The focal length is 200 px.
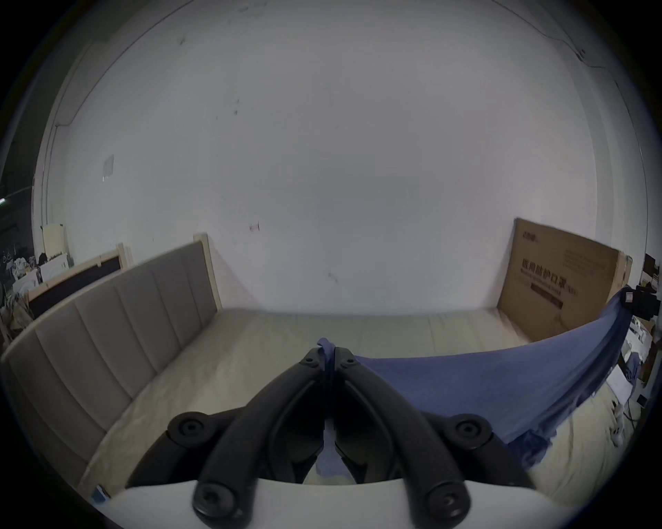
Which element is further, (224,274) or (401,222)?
(224,274)

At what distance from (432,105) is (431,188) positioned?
14.94 inches

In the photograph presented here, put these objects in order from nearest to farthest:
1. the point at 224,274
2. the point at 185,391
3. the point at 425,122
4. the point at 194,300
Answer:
1. the point at 185,391
2. the point at 425,122
3. the point at 194,300
4. the point at 224,274

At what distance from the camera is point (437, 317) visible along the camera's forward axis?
789 millimetres

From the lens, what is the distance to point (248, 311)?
0.867 metres

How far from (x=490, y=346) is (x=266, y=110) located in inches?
51.52

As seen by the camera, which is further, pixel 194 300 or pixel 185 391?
pixel 194 300

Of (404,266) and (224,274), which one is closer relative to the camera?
(404,266)

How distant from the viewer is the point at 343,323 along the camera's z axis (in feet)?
2.588

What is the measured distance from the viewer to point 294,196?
73.8cm

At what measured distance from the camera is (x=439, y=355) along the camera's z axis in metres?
0.558

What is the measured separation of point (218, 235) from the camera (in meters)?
0.808

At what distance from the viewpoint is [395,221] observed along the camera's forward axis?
29.24 inches

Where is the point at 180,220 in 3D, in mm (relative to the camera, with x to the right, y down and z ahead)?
(-772, -227, 793)

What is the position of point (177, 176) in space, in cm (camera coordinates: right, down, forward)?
(-77.9, -44.7, 72.2)

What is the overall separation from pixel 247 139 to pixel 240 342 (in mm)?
820

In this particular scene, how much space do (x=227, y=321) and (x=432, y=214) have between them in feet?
3.253

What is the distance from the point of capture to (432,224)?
733 millimetres

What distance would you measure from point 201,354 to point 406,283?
0.874m

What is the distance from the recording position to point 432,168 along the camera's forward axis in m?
0.660

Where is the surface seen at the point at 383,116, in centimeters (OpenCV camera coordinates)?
(20.6, -58.3, 60.9)

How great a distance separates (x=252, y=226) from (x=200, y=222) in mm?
290

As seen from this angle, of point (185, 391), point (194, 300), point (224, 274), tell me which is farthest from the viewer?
point (224, 274)
